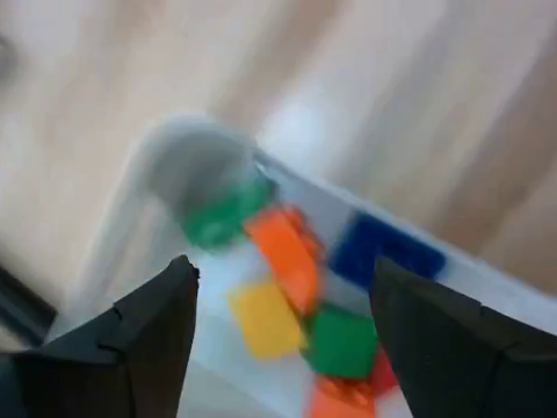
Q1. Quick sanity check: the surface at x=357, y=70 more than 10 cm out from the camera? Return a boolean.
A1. True

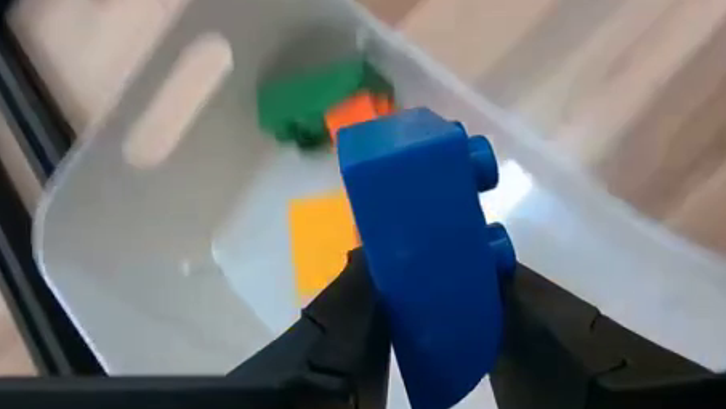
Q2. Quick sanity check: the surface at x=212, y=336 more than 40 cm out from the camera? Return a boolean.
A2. False

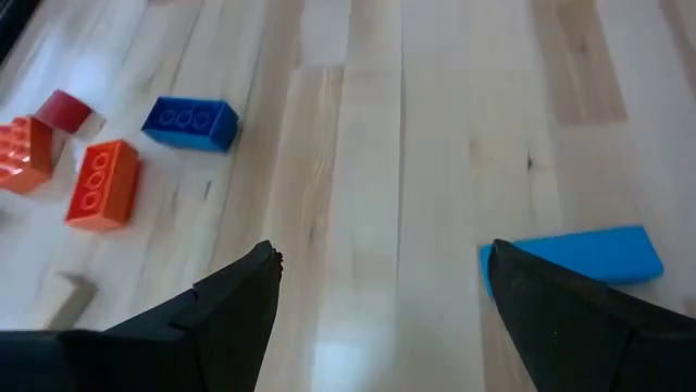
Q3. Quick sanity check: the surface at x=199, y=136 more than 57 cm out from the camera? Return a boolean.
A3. False

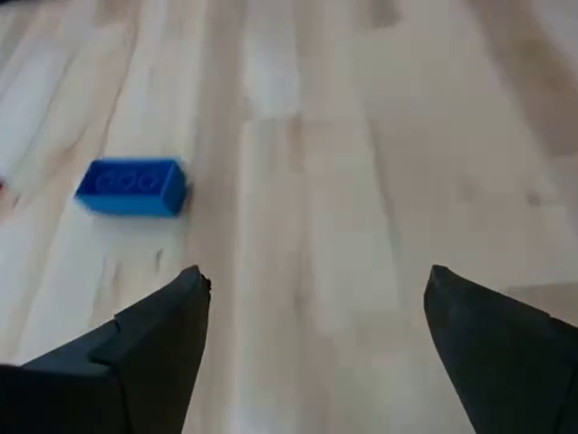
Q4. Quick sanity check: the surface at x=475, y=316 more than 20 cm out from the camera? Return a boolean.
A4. False

